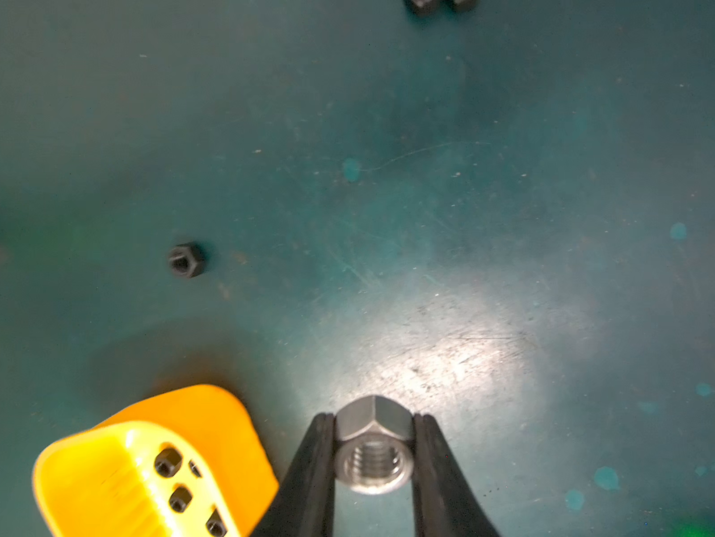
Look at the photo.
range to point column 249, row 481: 0.239 metres
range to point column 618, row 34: 0.170 metres
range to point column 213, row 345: 0.263 metres
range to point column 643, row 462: 0.210 metres
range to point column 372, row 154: 0.208 metres
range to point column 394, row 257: 0.219 metres
